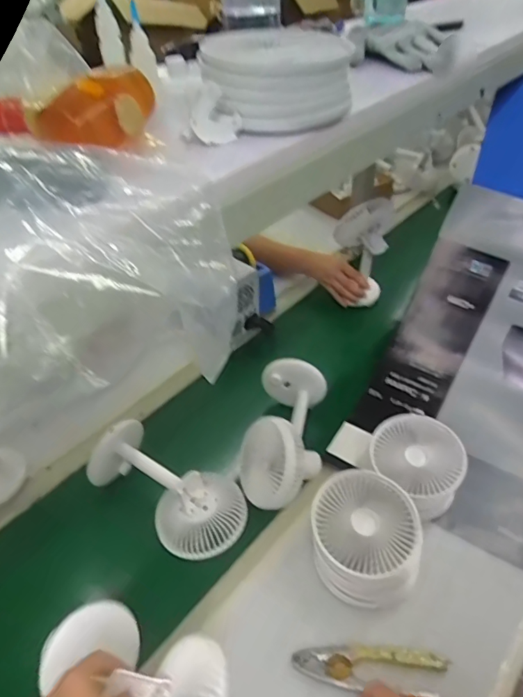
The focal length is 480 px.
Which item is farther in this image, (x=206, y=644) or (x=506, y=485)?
(x=506, y=485)

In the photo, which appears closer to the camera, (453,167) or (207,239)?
(207,239)

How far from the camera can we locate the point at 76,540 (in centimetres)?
84.0

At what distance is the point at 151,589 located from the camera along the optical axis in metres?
0.856

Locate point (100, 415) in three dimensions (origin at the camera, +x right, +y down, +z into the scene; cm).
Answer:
(-27.6, 11.5, 81.7)

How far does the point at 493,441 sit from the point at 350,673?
402 millimetres

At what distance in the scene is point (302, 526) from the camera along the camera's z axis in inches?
28.66

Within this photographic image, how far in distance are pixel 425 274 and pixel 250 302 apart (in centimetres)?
33.8

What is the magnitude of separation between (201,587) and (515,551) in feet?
1.728

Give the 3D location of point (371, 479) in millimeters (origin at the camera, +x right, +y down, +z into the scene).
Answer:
(144, 172, 627)

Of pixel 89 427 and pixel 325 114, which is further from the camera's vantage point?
pixel 89 427

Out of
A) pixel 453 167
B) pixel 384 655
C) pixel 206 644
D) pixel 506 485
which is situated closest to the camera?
pixel 206 644

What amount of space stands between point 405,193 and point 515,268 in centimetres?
71.3

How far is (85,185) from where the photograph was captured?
310mm

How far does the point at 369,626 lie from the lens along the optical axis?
66.5 centimetres

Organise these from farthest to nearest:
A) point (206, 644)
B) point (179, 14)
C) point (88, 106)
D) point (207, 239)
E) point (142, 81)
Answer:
point (179, 14) > point (206, 644) > point (142, 81) > point (88, 106) > point (207, 239)

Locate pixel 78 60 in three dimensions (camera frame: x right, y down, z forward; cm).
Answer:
(-15.8, -24.9, 41.3)

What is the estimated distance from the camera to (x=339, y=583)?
57.6 centimetres

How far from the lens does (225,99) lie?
15.86 inches

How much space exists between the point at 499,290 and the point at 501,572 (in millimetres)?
453

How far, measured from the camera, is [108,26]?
48.9 centimetres

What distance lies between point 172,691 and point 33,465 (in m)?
0.461

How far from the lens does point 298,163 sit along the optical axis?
42.7 cm
